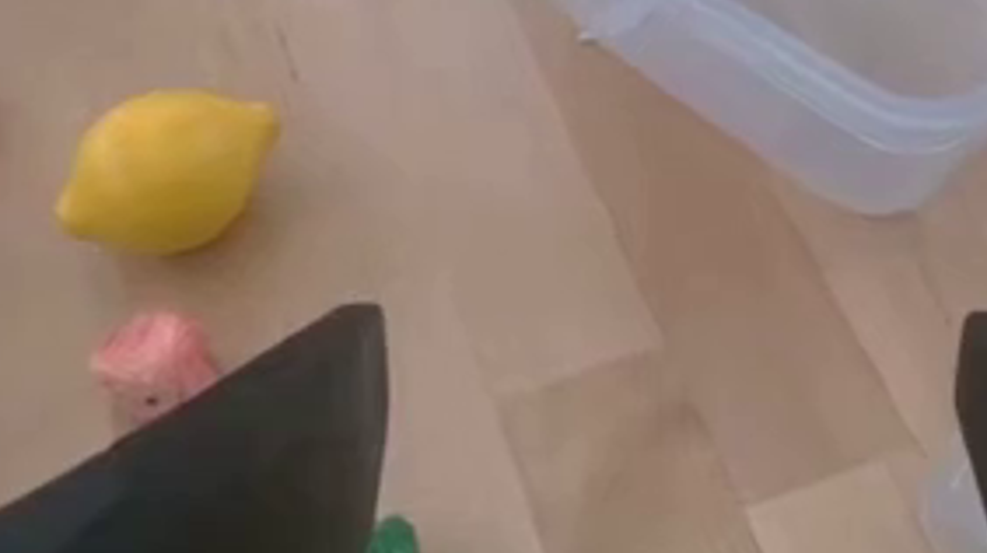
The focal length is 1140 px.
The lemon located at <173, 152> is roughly 4.5 cm across.
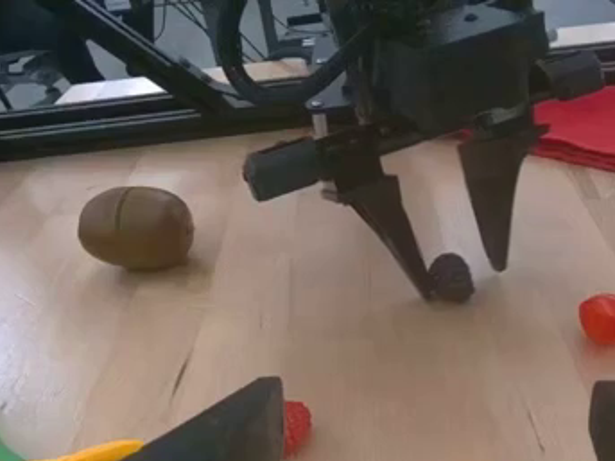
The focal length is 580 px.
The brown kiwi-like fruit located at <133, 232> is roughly 6.4 cm across.
